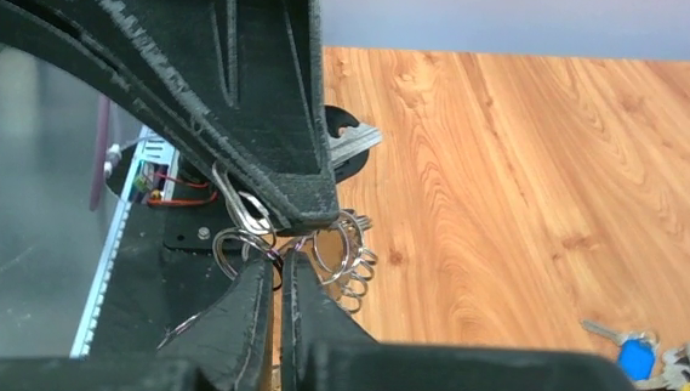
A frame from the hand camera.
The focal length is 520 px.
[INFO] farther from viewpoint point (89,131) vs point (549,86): Point (549,86).
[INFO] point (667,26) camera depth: 75.7 cm.
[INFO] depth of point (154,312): 37.7 cm.
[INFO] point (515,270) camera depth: 45.9 cm.
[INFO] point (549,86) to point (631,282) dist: 28.8 cm.
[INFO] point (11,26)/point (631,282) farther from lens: Point (631,282).
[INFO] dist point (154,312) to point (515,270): 29.9 cm.
